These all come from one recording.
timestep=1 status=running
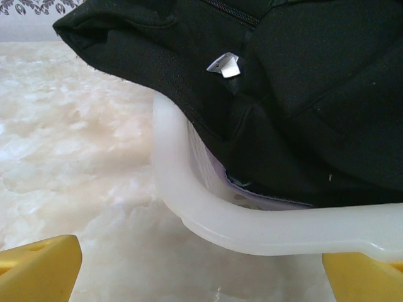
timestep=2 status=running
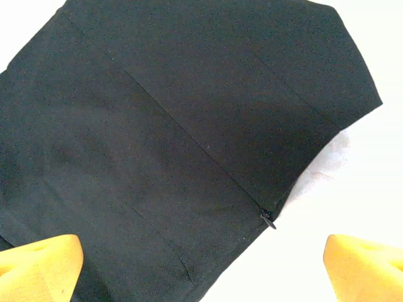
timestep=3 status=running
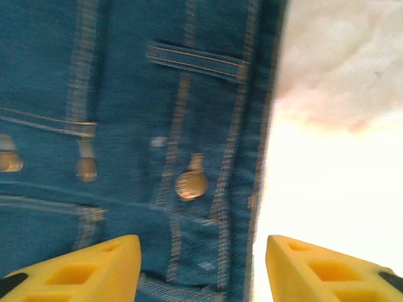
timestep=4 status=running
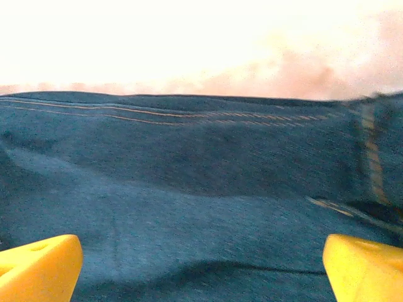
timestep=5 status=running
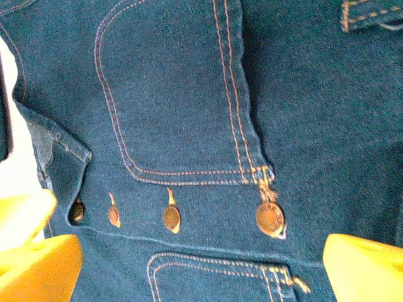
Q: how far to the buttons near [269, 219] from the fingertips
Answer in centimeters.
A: 5.2 centimeters.
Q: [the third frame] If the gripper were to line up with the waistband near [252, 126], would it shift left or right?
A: Right.
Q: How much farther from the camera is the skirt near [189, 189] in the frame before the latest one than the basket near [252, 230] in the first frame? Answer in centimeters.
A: 9.7 centimeters.
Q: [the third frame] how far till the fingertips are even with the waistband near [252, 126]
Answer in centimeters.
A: 7.7 centimeters.
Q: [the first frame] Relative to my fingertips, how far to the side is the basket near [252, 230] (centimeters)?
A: Right 1.3 centimeters.
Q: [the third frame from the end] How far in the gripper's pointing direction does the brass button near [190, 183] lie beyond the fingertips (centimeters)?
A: 7.5 centimeters.
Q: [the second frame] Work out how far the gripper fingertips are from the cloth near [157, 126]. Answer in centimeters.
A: 15.5 centimeters.
